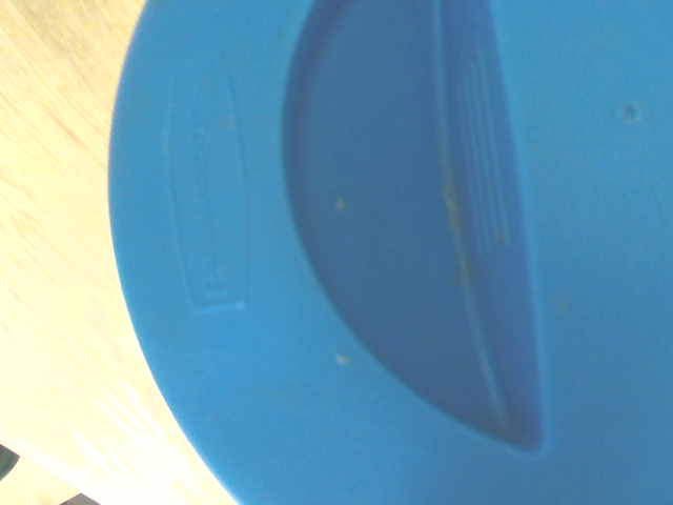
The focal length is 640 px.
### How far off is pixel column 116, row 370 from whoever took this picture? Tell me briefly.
Roughly 424 mm from the viewpoint.

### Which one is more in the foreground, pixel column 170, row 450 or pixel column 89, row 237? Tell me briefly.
Pixel column 89, row 237 is nearer the lens.

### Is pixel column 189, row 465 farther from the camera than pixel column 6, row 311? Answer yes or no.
Yes

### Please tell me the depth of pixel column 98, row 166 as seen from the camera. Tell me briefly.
It's about 324 mm away.

